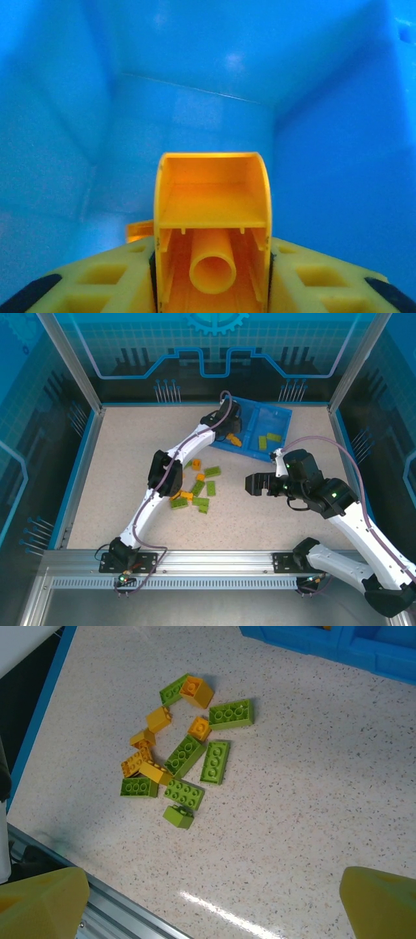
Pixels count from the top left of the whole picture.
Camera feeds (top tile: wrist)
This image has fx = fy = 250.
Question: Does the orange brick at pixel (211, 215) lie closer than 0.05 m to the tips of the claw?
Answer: Yes.

